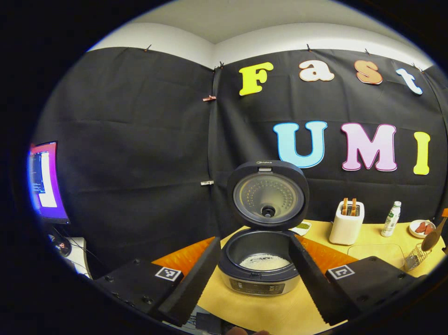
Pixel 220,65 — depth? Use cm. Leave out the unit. 106.8
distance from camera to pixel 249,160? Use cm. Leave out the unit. 97.4
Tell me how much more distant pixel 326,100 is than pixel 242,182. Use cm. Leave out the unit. 23.9
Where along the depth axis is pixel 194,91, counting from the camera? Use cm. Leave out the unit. 98.4
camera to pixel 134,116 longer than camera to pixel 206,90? No
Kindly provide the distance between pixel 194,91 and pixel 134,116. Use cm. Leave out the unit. 51.4
